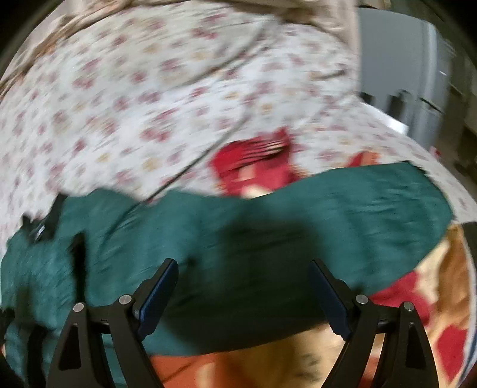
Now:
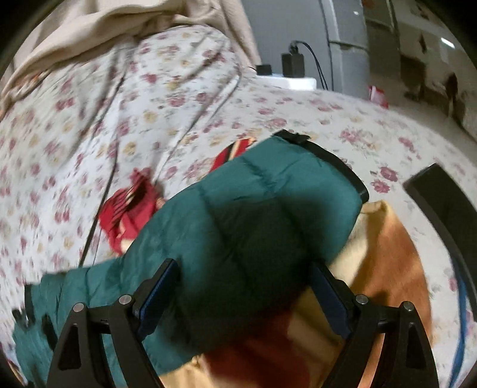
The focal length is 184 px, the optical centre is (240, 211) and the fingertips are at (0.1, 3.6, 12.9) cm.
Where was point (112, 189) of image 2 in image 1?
[237, 134]
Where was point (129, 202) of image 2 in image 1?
[269, 153]
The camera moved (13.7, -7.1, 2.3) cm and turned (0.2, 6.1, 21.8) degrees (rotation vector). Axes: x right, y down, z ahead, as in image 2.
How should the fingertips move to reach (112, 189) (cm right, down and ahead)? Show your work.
Match in image 1: (237, 134)
Lens distortion: too large to triangulate
Depth ~ 25.6 cm
Right of the camera ~ -21.7 cm
Down from the camera ~ -3.7 cm
From the fingertips = (right, down, depth) - fingertips = (-21.7, -3.7, 25.6) - (0.1, 3.6, 12.9) = (-21.8, -7.3, 12.7) cm
Would closing now pinch that exact spot? no
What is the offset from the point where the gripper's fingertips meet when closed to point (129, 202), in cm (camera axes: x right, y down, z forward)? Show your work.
Match in image 1: (269, 153)
Lens distortion: too large to triangulate
Depth ~ 21.9 cm
Right of the camera ~ -15.2 cm
Down from the camera ~ -1.2 cm
From the fingertips = (right, down, depth) - fingertips = (-15.2, -1.2, 21.9) - (0.1, 3.6, 12.9) = (-15.3, -4.8, 9.0) cm
Would closing now pinch that exact spot? no
